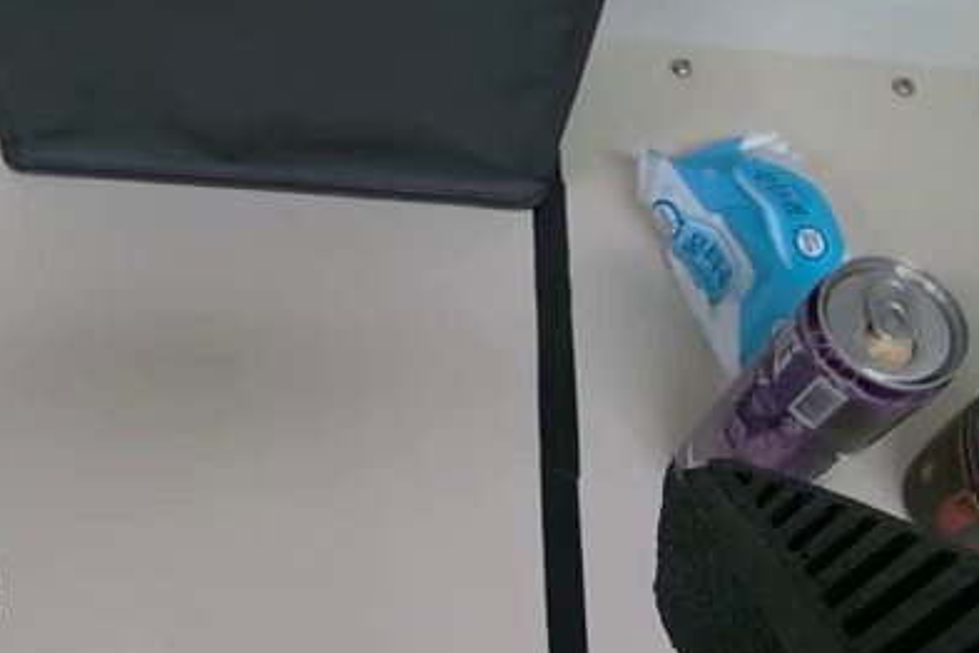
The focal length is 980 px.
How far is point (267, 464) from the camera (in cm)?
46.4
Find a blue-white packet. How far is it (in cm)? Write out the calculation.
Position in the image: (751, 230)
Endpoints: (672, 270), (819, 197)
Size in the image = √((819 − 672)² + (270 − 197)²) = 164 px
Physical size ≈ 8.0 cm
Depth = focal length × physical size / size in the image = 980 × 8.0 / 164 = 47.8 cm
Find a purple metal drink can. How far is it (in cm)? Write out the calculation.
Position in the image: (873, 342)
Endpoints: (773, 336), (876, 439)
Size in the image = √((876 − 773)² + (439 − 336)²) = 146 px
Physical size ≈ 5.2 cm
Depth = focal length × physical size / size in the image = 980 × 5.2 / 146 = 34.9 cm
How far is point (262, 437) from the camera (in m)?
0.469
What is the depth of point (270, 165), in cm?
51.5
